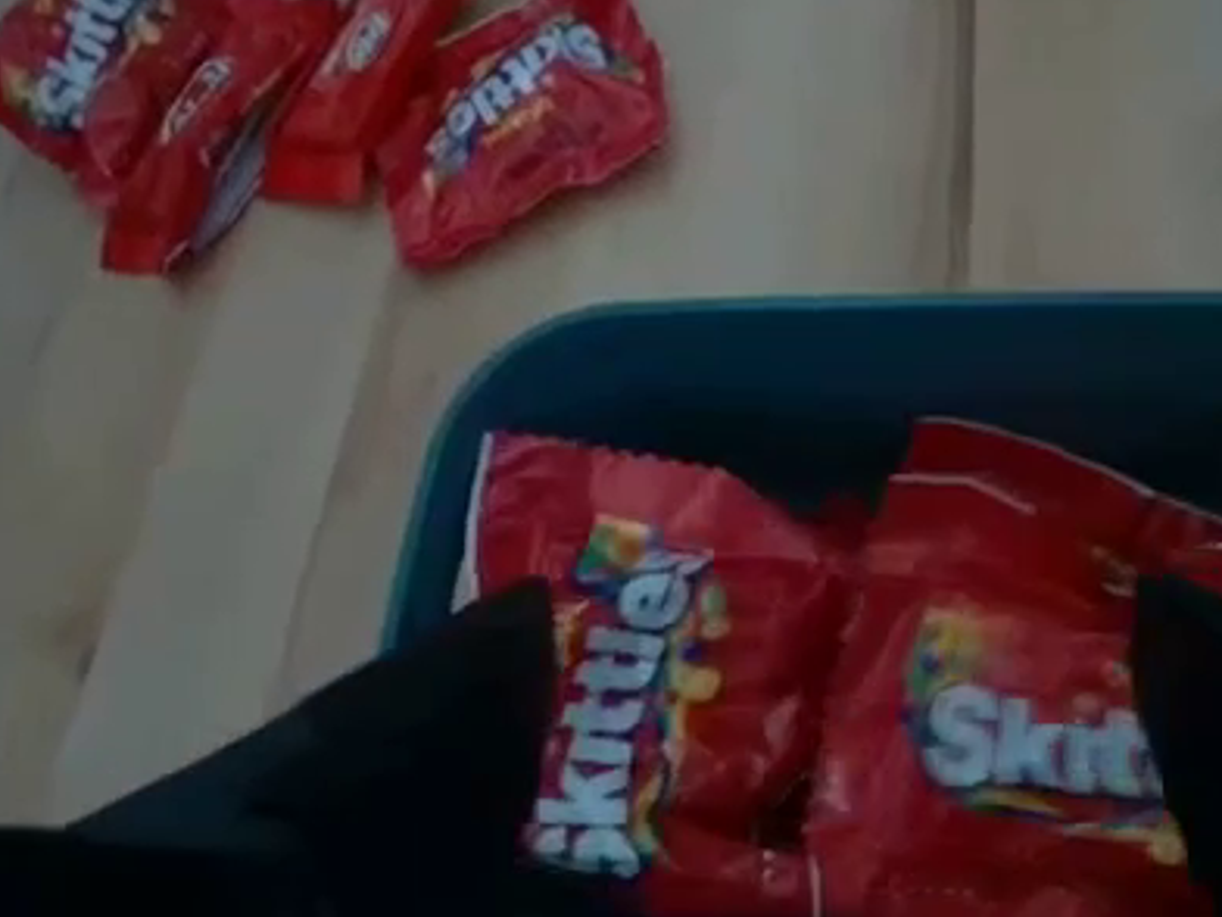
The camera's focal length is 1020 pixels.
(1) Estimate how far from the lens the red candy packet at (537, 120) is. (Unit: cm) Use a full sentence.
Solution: Measured from the camera, the red candy packet at (537, 120) is 24.3 cm away.
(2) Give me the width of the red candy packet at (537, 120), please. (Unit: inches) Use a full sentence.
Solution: The red candy packet at (537, 120) is approximately 2.9 in in width.
